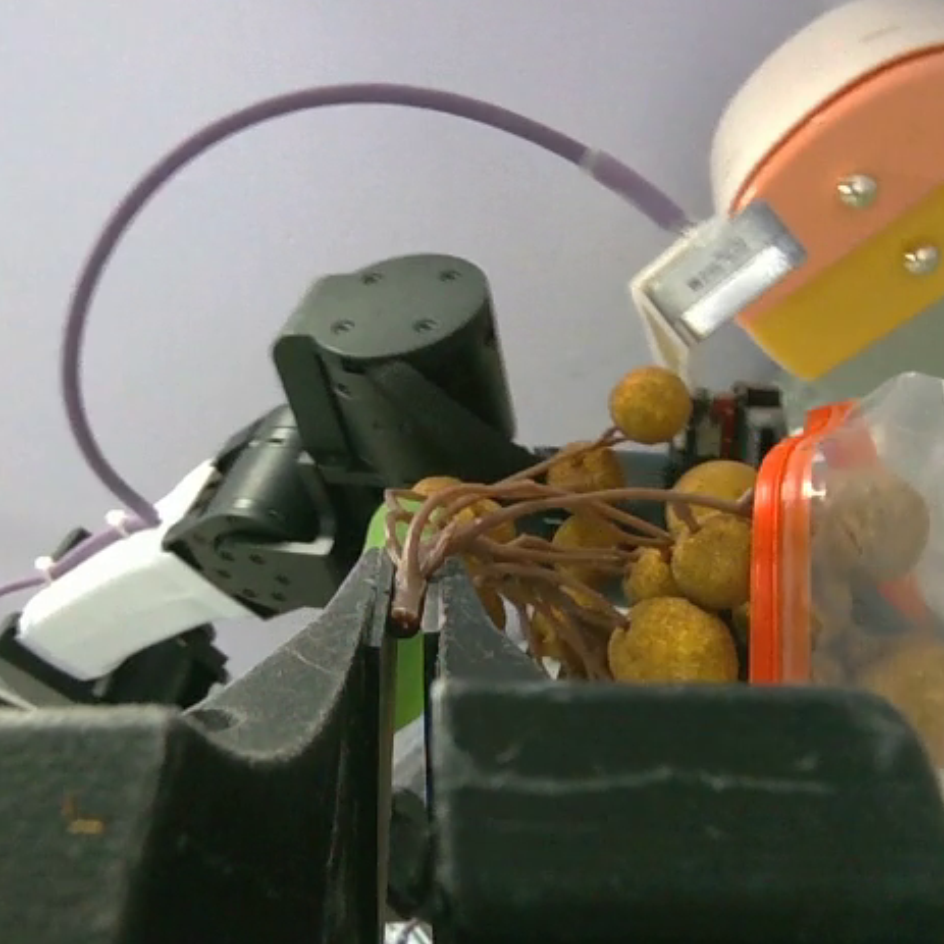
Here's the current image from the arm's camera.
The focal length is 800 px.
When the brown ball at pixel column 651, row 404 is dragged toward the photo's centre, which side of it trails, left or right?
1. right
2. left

1

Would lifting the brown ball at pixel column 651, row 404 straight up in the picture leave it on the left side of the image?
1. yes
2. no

2

